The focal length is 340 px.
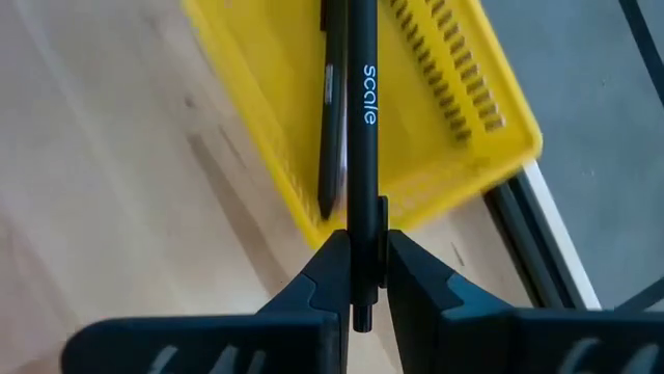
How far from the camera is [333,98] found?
173 millimetres

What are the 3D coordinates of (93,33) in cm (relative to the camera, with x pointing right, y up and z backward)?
(-12.6, 7.9, -17.0)

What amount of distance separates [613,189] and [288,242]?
0.21 meters

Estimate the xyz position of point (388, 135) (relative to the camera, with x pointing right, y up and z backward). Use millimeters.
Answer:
(29, 30, -194)

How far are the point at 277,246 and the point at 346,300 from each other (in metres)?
0.12

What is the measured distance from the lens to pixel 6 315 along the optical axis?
0.16m

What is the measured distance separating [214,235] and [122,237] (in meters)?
0.05

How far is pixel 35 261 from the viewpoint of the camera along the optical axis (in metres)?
0.17

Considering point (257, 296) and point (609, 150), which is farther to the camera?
point (609, 150)

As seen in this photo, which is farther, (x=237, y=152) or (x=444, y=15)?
(x=237, y=152)

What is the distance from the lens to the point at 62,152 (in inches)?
6.61

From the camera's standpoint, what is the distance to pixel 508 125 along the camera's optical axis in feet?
0.51

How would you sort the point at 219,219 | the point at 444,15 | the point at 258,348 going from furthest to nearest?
the point at 219,219 > the point at 444,15 > the point at 258,348

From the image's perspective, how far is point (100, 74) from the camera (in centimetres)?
17.1

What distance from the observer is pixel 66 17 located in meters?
0.17

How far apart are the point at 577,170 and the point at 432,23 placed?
13.9cm

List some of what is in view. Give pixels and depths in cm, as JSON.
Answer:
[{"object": "yellow bin", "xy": [488, 114], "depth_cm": 16.4}]

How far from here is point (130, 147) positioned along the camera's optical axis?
6.82 inches
